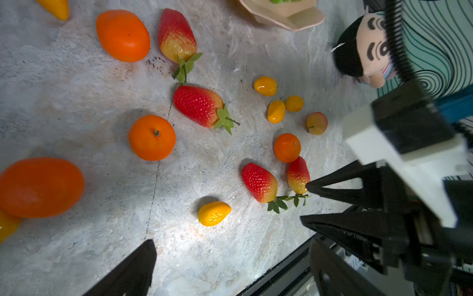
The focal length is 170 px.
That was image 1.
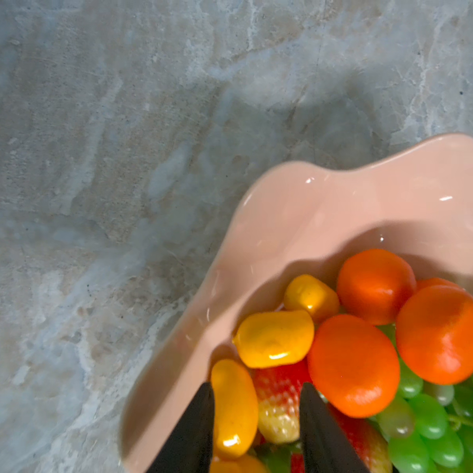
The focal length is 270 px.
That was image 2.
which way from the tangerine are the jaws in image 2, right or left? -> left
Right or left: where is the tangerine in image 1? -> left
